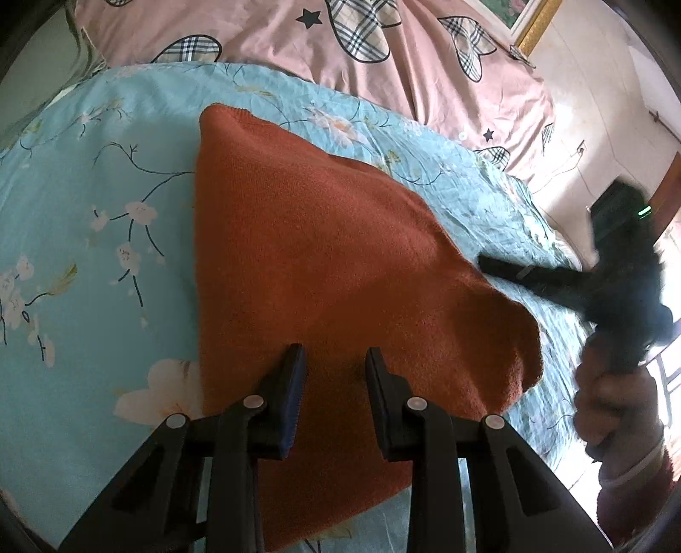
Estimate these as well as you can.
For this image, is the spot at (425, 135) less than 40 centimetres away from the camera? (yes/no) no
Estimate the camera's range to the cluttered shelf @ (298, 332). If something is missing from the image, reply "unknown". unknown
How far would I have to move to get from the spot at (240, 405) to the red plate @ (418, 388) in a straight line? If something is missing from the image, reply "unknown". unknown
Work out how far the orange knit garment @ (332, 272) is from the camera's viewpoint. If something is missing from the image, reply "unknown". About 14.8 centimetres from the camera.
